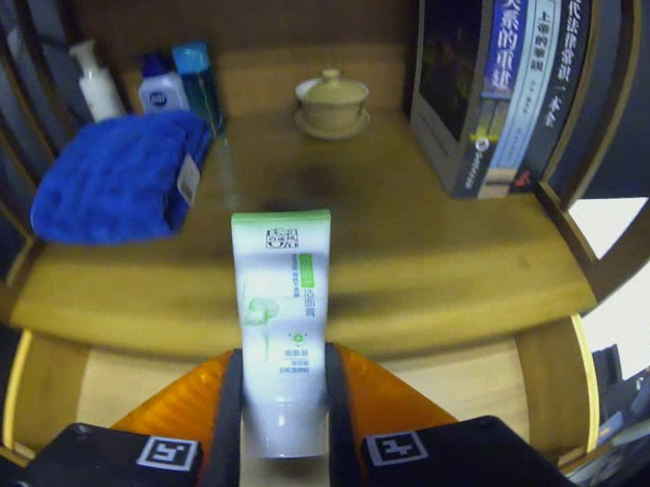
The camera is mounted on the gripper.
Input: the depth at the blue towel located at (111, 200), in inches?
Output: 11.7 inches
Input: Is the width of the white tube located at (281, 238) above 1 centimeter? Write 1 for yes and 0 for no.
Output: 1
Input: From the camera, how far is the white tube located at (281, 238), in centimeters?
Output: 13.4 centimeters
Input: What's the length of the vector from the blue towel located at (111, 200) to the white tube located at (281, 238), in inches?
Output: 9.2 inches
